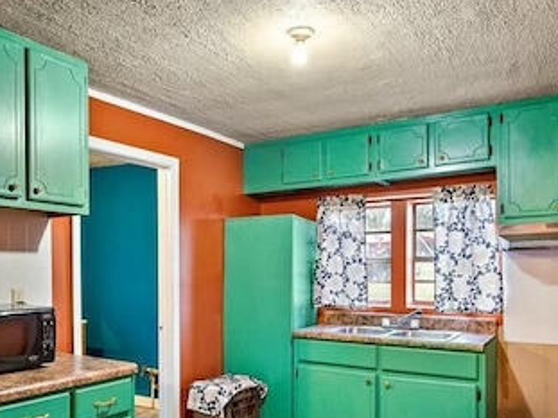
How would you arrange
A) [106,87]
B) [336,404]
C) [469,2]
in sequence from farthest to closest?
[336,404]
[106,87]
[469,2]

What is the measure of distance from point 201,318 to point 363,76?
1.99m

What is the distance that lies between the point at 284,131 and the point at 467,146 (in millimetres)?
1265

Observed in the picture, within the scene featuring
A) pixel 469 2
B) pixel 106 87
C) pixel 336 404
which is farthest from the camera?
pixel 336 404

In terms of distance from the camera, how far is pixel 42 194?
7.85ft

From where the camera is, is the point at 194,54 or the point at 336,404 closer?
the point at 194,54

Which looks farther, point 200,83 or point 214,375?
point 214,375

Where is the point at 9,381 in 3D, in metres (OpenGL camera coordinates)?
(-1.07, -0.68, -2.00)

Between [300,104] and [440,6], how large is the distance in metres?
1.33

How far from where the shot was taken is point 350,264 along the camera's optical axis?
4244 mm

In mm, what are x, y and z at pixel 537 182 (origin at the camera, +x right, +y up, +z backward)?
(1516, 140, -3543)

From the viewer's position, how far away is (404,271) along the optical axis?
4.22 meters

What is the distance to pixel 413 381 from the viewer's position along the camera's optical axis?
3.51 metres

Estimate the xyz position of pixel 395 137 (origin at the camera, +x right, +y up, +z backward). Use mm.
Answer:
(780, 477, -3993)

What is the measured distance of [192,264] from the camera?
3877mm

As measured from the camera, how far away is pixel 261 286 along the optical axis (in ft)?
13.2

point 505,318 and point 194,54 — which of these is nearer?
point 194,54

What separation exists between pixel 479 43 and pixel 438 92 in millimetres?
683

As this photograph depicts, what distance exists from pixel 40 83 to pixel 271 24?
3.48ft

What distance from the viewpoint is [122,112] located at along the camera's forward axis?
335cm

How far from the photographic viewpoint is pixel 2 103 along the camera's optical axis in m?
2.25

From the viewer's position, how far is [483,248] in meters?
3.88

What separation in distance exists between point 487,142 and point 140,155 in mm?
2185
